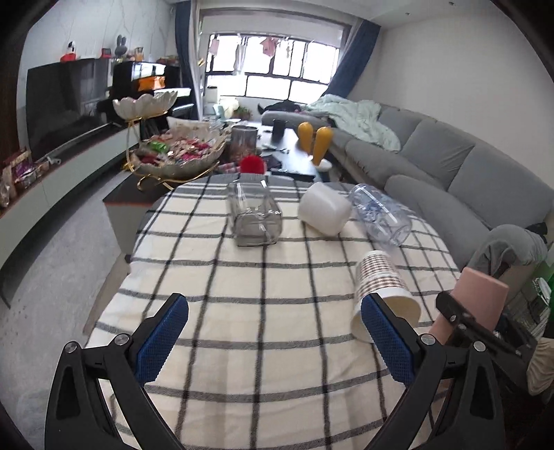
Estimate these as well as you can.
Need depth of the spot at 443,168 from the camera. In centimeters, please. about 118.6cm
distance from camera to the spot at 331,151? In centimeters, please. about 209.8cm
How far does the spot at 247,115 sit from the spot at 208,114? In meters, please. about 0.923m
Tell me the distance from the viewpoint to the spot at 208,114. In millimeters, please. about 3495mm
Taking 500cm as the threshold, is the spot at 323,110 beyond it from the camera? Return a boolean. false
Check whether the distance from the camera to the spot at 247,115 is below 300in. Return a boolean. true
